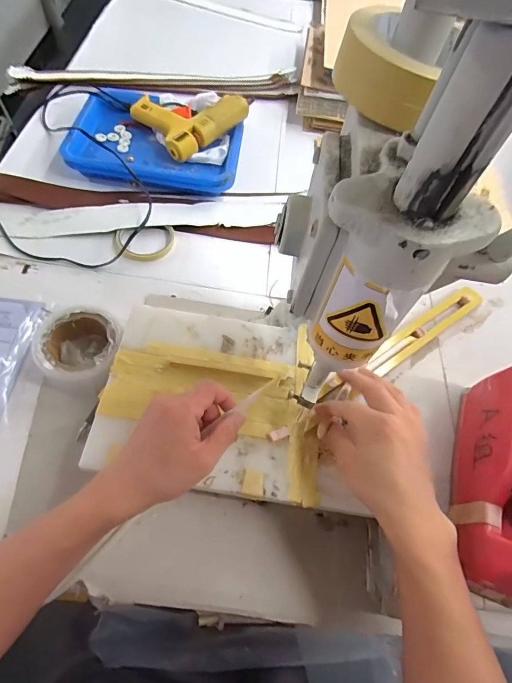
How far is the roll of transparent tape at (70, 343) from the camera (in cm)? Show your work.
Edge pixels: (31, 348), (118, 348)
True size across the view: about 10.7 cm
Apparent size = 118 - 31 = 87 px
Focal length: about 390 px
Depth = focal length * true size / apparent size = 390 * 10.7 / 87 = 48.0 cm
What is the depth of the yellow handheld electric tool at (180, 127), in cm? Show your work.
Edge pixels: (130, 114), (248, 113)
True size across the view: about 21.3 cm
Apparent size = sqrt((248 - 130)^2 + (114 - 113)^2) = 118 px
Depth = focal length * true size / apparent size = 390 * 21.3 / 118 = 70.4 cm
